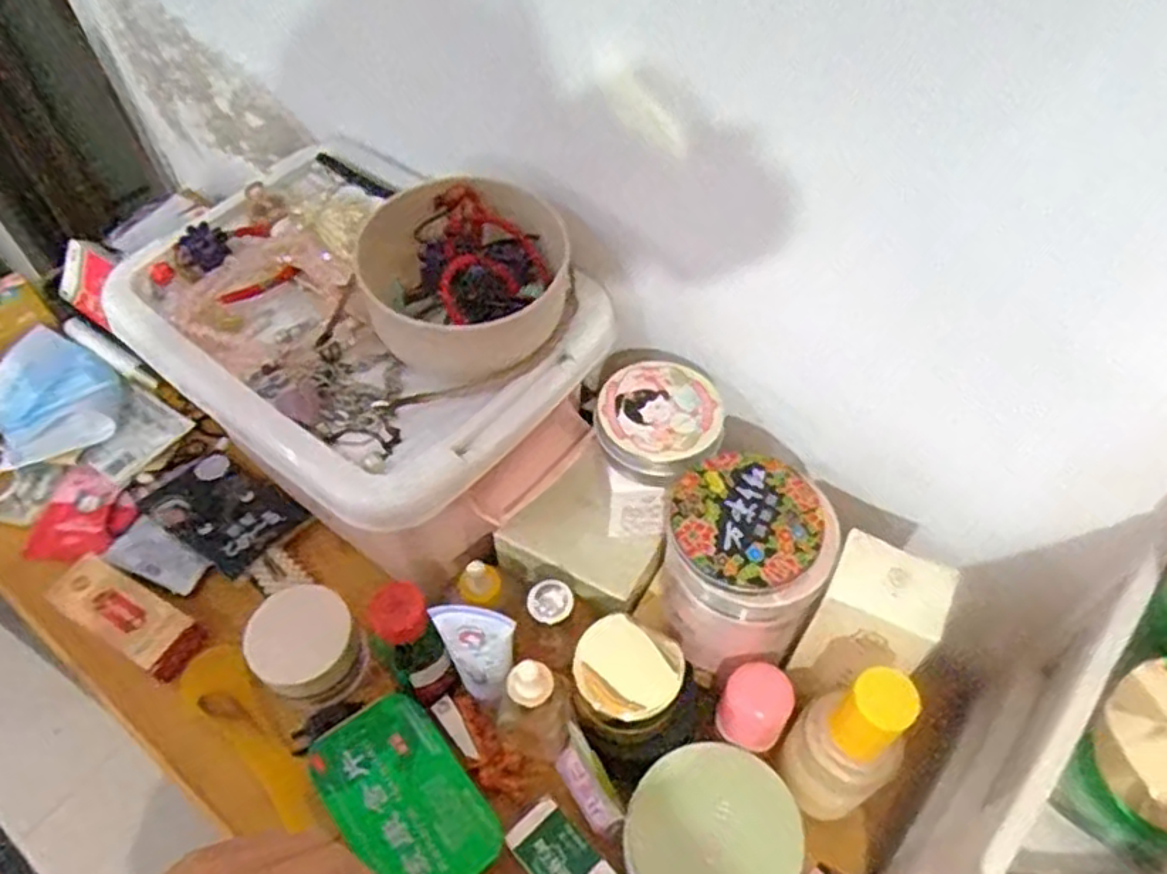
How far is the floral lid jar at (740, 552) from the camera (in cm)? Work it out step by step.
Endpoints: (722, 451), (722, 677)
Physical span ≈ 11.9 cm
Apparent span = 677 − 451 = 226 px
Focal length ≈ 850 px
Depth = focal length × physical span / apparent span = 850 × 11.9 / 226 = 44.8 cm
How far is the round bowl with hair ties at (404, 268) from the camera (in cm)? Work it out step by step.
Endpoints: (356, 279), (572, 279)
Physical span ≈ 11.8 cm
Apparent span = 572 − 356 = 216 px
Depth = focal length × physical span / apparent span = 850 × 11.8 / 216 = 46.4 cm
